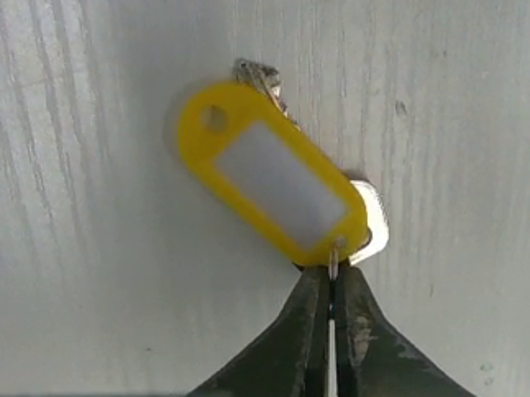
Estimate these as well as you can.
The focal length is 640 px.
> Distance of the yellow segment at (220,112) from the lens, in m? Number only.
0.133
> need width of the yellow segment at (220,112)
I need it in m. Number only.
0.022
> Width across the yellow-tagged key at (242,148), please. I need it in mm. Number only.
22
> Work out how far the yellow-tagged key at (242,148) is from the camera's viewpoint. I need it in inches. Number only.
5.4
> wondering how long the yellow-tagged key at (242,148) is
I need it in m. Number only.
0.051
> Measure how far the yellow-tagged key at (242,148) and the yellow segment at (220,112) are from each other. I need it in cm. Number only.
0.9
